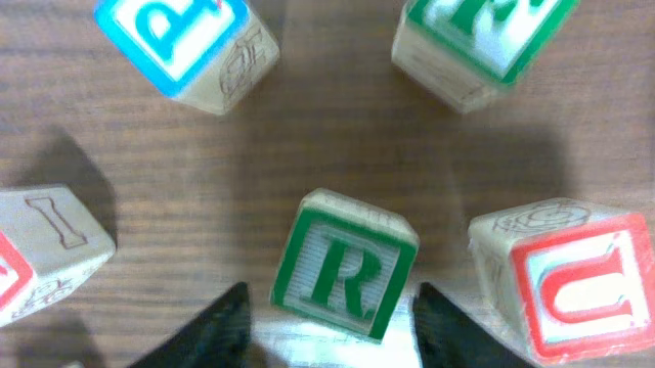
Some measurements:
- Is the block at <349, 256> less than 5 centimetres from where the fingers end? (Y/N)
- Y
